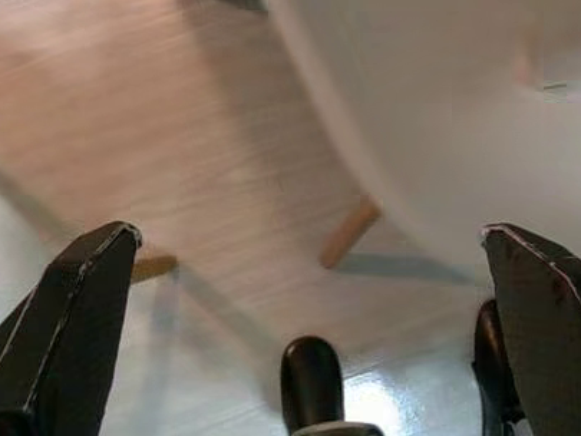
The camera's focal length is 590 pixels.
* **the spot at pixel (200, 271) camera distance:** 78 centimeters
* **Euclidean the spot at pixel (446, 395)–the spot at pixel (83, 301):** 74 centimeters
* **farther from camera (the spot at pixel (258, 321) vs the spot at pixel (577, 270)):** the spot at pixel (258, 321)
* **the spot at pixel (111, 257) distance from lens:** 9 centimeters
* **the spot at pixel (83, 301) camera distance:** 8 centimeters
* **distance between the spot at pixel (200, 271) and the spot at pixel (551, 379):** 71 centimeters
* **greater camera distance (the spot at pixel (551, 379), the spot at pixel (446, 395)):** the spot at pixel (446, 395)
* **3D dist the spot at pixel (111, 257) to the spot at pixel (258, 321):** 68 centimeters
